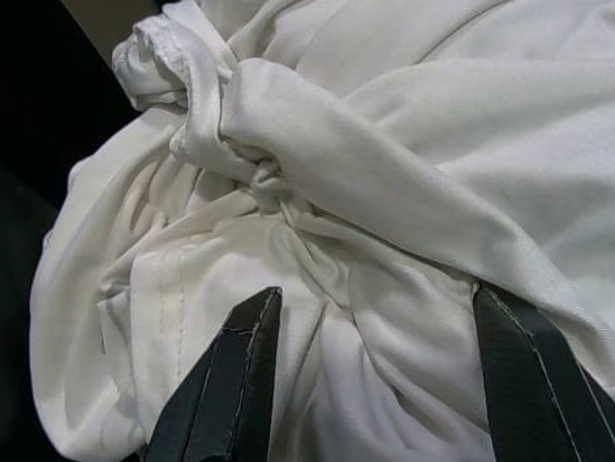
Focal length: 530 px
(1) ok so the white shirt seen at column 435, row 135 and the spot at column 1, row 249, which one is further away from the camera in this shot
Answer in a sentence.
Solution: When the white shirt seen at column 435, row 135 and the spot at column 1, row 249 are compared by camera distance, the farther is the spot at column 1, row 249.
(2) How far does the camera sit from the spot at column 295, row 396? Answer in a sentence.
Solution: The spot at column 295, row 396 is at a depth of 12.0 centimeters.
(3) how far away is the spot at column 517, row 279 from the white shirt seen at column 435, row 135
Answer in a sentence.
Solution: Measured in 3D, the distance from the white shirt seen at column 435, row 135 to the spot at column 517, row 279 is 3.4 centimeters.
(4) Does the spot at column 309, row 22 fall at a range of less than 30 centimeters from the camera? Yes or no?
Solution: Yes
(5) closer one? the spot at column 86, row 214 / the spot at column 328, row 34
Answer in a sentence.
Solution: From the camera's viewpoint, the closer of the spot at column 86, row 214 and the spot at column 328, row 34 is the spot at column 328, row 34.
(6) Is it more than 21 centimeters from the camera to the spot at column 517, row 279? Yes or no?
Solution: No
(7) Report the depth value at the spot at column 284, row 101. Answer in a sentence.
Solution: The estimated depth of the spot at column 284, row 101 from the camera is 12.2 centimeters.
